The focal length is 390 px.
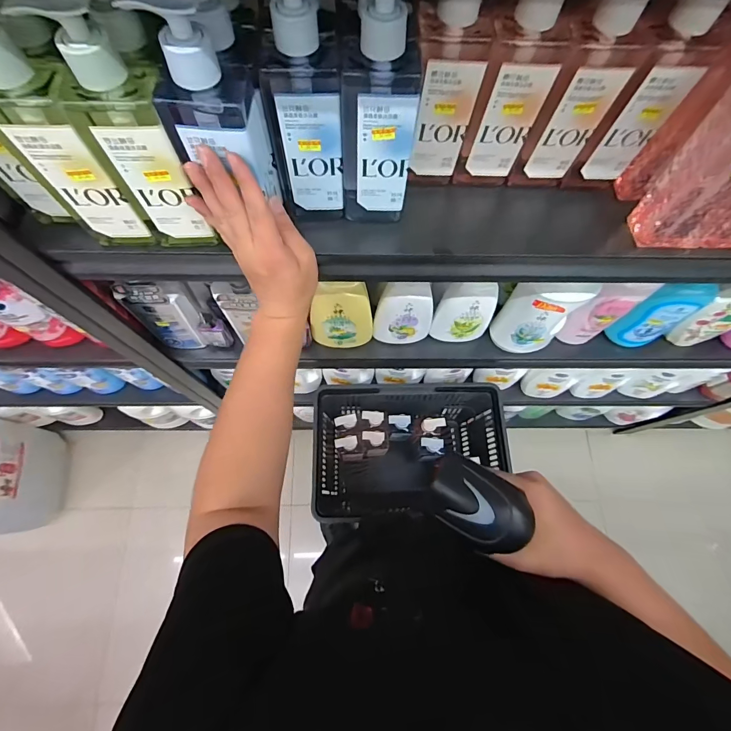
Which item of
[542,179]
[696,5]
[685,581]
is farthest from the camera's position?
[685,581]

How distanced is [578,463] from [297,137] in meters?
1.703

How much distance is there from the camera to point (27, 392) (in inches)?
42.97

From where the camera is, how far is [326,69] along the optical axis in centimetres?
32.0

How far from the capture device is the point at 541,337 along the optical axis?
71.1 cm

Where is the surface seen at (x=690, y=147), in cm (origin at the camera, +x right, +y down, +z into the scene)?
(32.3, -21.6, 38.2)

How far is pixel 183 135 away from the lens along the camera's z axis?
314mm

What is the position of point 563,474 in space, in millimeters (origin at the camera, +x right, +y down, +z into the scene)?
(874, 483, 1698)

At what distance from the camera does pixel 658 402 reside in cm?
118.9

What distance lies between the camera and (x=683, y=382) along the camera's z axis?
1050 mm

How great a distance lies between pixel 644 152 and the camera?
17.43 inches

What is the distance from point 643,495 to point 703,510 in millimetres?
231

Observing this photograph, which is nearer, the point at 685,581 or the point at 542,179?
the point at 542,179

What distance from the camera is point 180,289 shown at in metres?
0.608

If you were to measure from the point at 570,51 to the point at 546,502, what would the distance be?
41.7 cm

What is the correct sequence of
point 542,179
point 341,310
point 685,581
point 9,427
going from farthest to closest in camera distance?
point 685,581, point 9,427, point 341,310, point 542,179

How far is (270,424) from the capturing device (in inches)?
16.67

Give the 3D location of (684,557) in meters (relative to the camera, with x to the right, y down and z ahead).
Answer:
(1.567, 0.941, 1.890)

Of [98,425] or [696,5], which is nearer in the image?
[696,5]

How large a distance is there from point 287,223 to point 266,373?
0.159m

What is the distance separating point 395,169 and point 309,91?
0.345 feet

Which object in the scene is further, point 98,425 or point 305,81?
point 98,425

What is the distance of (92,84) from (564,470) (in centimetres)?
189.7
